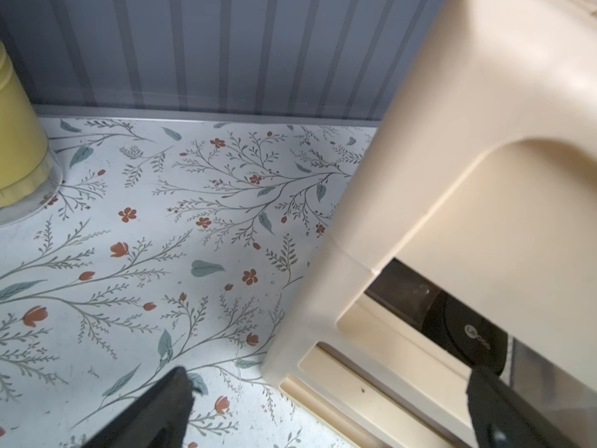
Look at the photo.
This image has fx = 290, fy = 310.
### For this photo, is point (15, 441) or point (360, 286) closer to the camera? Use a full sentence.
Of point (360, 286) and point (15, 441), the one nearer the lens is point (360, 286).

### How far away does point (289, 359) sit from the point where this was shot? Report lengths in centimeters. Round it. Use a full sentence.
The picture puts point (289, 359) at a depth of 20 cm.

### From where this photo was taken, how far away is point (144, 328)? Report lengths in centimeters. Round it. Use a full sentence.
Relative to the camera, point (144, 328) sits at a depth of 27 cm.

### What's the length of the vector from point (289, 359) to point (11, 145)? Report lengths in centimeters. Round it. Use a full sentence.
In the real scene, point (289, 359) and point (11, 145) are separated by 27 cm, point to point.

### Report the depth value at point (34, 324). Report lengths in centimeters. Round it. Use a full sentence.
The distance between the lens and point (34, 324) is 26 cm.

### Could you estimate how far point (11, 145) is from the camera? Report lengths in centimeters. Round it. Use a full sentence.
Along the camera's viewing axis, point (11, 145) is 25 cm out.

